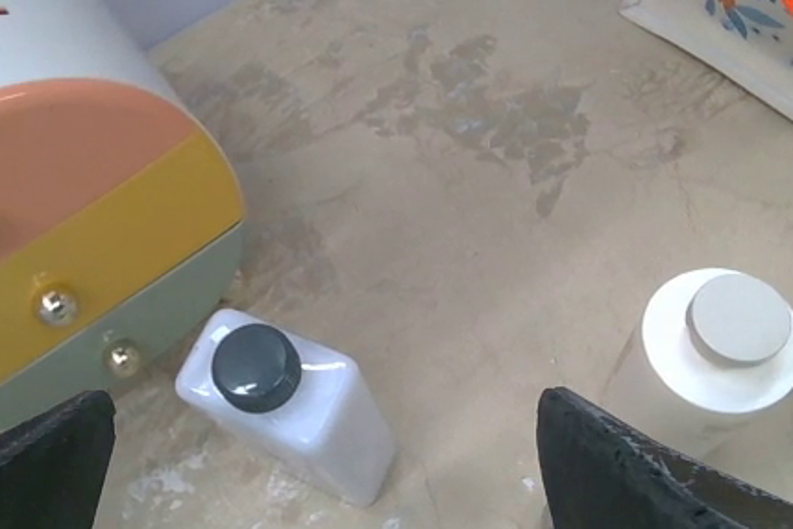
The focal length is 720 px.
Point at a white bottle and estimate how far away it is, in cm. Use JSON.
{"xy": [292, 396], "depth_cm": 30.1}
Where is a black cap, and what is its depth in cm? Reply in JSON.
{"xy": [256, 369], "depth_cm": 29.1}
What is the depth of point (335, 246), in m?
0.52
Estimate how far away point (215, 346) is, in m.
0.31
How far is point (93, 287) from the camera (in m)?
0.39
